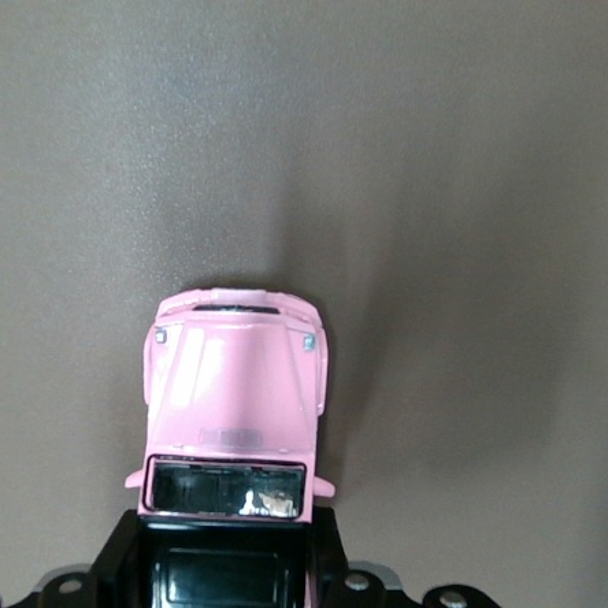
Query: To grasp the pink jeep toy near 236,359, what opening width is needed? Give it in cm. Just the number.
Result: 4.9
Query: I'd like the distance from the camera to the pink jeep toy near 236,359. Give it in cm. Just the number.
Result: 14.0
